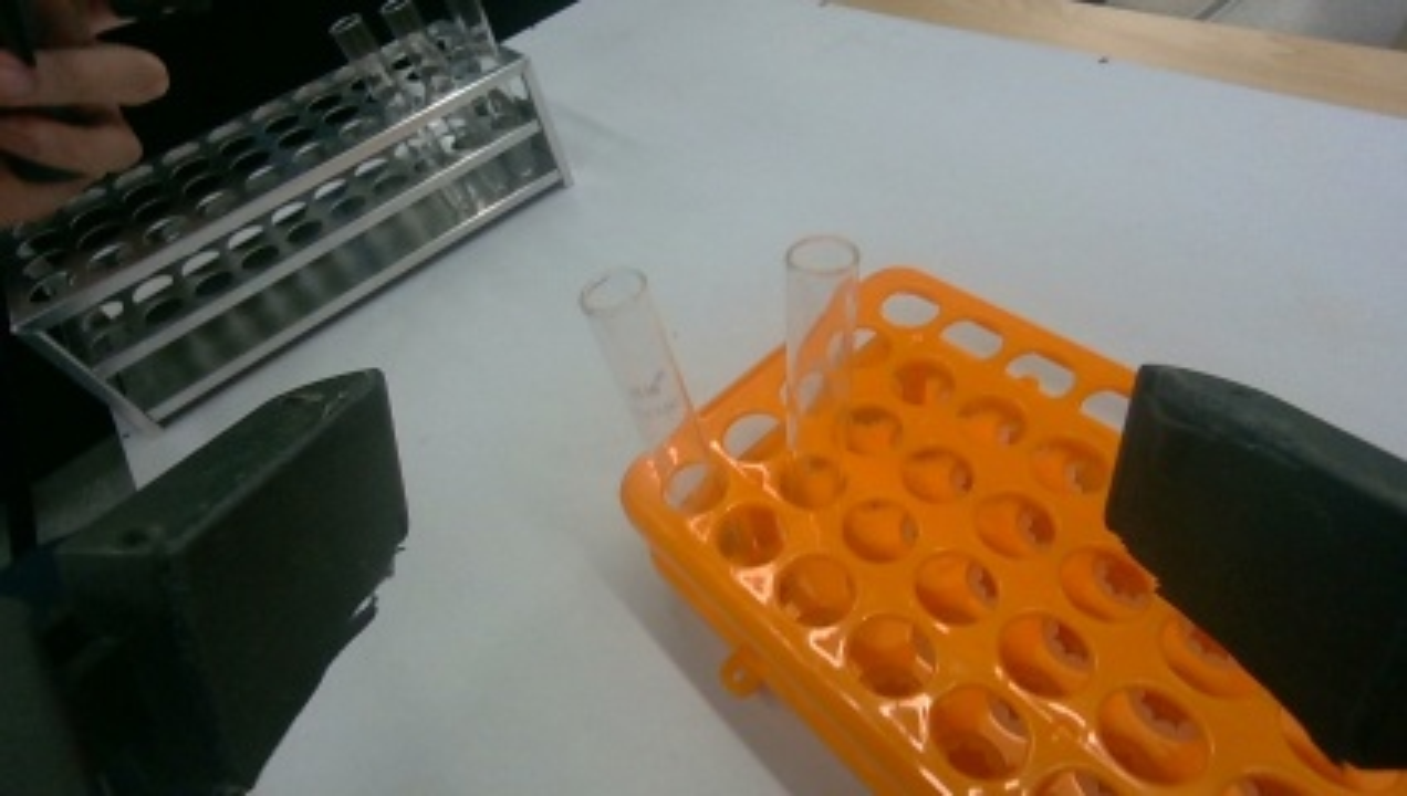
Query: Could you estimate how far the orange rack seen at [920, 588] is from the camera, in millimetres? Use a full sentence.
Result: The orange rack seen at [920, 588] has a depth from the camera of 168 mm.
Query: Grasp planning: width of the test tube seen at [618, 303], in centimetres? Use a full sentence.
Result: To fit around the test tube seen at [618, 303], the fingers should spread 1.4 cm.
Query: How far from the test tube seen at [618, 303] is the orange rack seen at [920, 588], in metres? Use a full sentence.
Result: Going straight from the orange rack seen at [920, 588] to the test tube seen at [618, 303] covers 0.095 m.
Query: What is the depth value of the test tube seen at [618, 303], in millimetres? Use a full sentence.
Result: In this image, the depth of the test tube seen at [618, 303] is roughly 154 mm.
